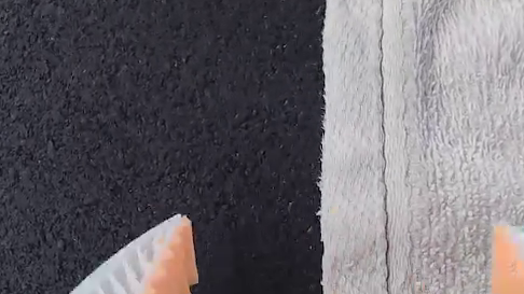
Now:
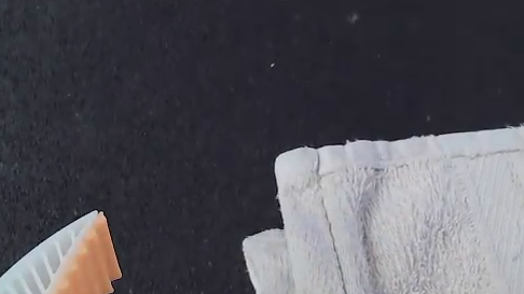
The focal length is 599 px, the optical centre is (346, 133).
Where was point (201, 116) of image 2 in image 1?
out of view
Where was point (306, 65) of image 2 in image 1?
out of view
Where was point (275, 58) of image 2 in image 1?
out of view
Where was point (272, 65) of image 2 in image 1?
out of view
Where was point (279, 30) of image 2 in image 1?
out of view
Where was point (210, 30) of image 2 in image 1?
out of view
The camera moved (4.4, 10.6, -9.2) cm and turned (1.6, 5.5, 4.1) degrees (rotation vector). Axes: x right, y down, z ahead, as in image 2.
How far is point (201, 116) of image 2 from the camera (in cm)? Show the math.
Same point in image 1: out of view, so can't triangulate
Estimated depth ≈ 19.8 cm
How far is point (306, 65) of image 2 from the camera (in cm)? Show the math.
Same point in image 1: out of view, so can't triangulate
Estimated depth ≈ 21.0 cm
